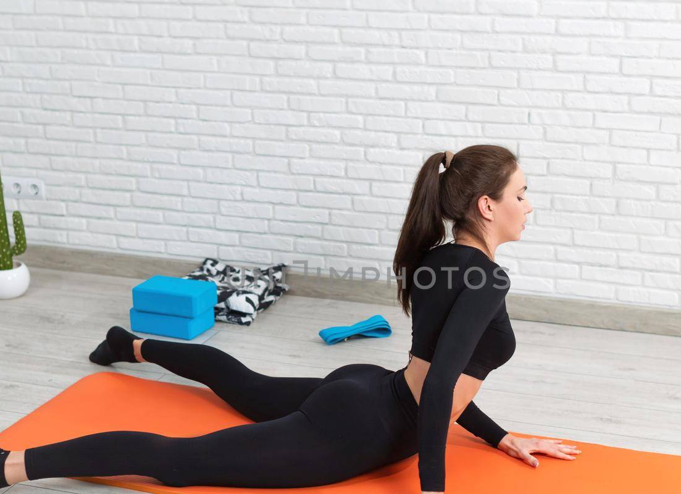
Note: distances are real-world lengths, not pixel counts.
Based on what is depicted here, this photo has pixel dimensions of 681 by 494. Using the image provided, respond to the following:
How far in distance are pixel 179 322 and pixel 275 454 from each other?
1.35 metres

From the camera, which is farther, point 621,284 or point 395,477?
point 621,284

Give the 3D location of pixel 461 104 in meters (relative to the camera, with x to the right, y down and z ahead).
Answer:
(0.46, -0.54, 3.84)

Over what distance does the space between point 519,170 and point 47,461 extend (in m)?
1.39

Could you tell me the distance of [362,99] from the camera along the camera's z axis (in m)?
3.96

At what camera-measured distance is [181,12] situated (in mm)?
4104

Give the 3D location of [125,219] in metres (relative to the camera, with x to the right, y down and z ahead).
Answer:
(-0.94, -0.12, 4.42)

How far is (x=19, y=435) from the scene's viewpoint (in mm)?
2978

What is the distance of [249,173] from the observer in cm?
419

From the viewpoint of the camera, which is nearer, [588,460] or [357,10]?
[588,460]

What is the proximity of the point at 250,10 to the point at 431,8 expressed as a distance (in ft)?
2.40

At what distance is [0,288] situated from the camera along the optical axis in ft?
13.6

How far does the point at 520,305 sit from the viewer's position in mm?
3949

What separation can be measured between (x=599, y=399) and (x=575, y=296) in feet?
2.32

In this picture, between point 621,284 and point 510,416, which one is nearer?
point 510,416

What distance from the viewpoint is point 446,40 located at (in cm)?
380

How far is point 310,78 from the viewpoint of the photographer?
158 inches

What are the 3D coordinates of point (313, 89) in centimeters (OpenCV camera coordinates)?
(-10, -62, 402)

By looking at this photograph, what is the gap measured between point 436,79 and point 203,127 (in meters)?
1.01

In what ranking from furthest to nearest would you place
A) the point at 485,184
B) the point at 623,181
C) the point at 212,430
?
the point at 623,181, the point at 212,430, the point at 485,184

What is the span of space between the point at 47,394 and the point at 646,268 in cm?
221

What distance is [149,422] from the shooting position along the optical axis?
3055 millimetres

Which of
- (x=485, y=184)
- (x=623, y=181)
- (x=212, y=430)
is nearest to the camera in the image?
(x=485, y=184)
